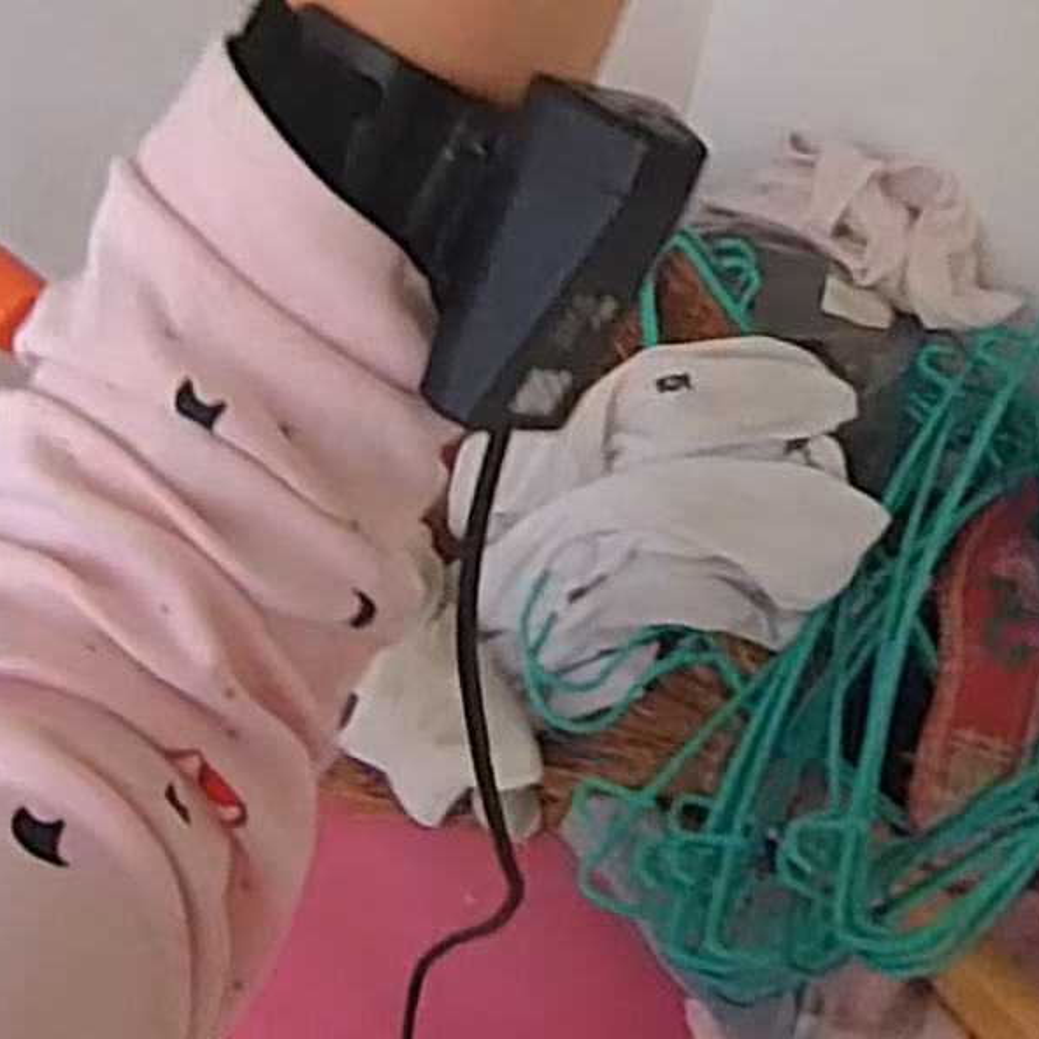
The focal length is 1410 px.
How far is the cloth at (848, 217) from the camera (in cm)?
82.3
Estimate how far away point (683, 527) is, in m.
0.715
